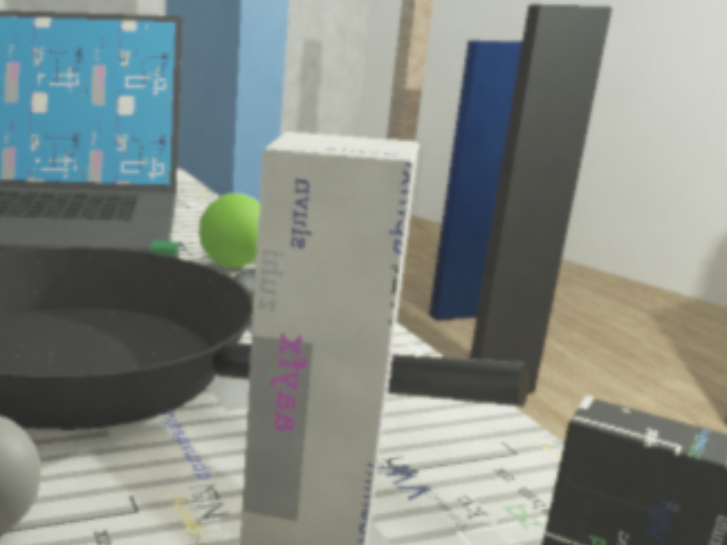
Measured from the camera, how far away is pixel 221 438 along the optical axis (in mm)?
470

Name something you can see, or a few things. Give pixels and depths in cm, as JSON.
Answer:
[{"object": "ball", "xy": [229, 229], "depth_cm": 73.2}, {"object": "laptop", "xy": [30, 128], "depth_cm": 95.7}, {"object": "box", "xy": [319, 371], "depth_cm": 30.1}]

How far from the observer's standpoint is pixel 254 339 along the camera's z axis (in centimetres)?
30.0

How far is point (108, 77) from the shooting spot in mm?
984

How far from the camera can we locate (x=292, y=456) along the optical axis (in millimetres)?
312

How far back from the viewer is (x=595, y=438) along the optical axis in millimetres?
366

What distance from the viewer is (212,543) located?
37.7 cm
